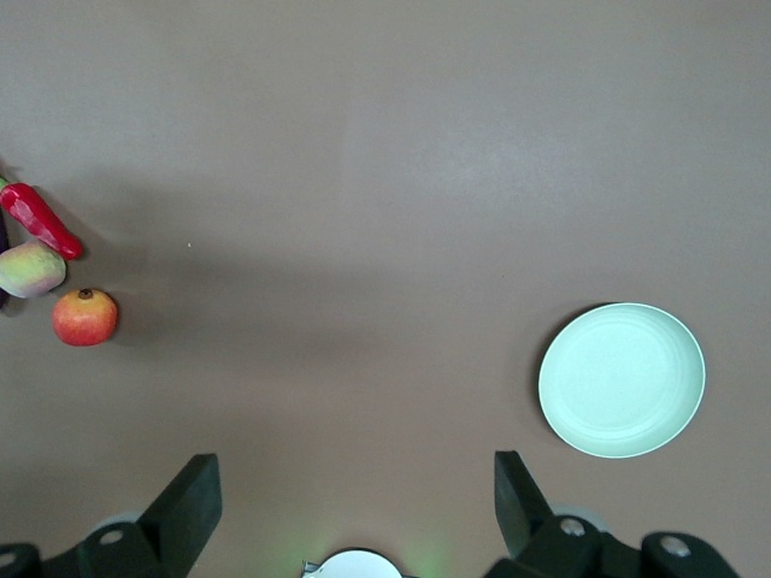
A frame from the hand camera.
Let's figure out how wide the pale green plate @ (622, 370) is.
About 0.224 metres across.

